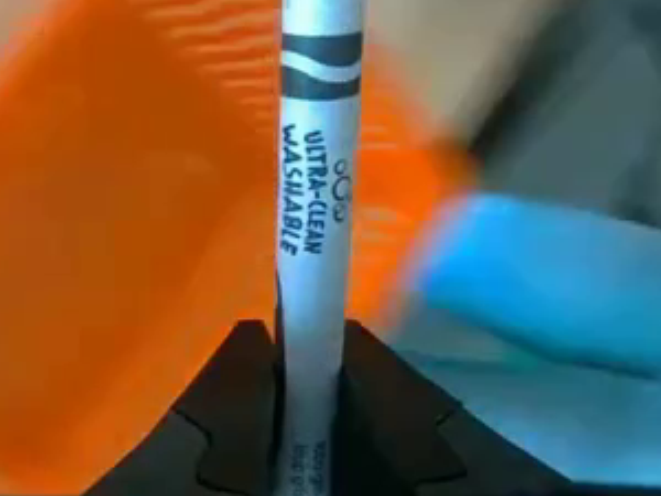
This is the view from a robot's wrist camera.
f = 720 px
Estimate the distance that separates point (298, 333) and point (263, 82). I need it in centimetres. Round it. Tell me briefly.
roughly 14 cm
Quick one: point (298, 333) or point (91, 181), which is farther out from the camera? Tell me briefly.
Point (91, 181) is further away.
Point (263, 82) is less than 50 cm from camera, true? Reply YES or NO.
YES
i need the depth for point (347, 49)
I need it in centimetres. Round it. Tell me briefly.
Its depth is about 7 cm.
Tell me how much more distant point (208, 36) is than point (355, 477). I need it in centimetres. Round it. Tell me briefly.
The gap is 12 cm.
What's the depth to point (206, 375) in centimetres? Round it. Tell me briefly.
Around 8 cm.
Tell me the distance between point (206, 375) and point (347, 49). I need it in centimetres. Round it. Tell me briefly.
Somewhere around 4 cm.
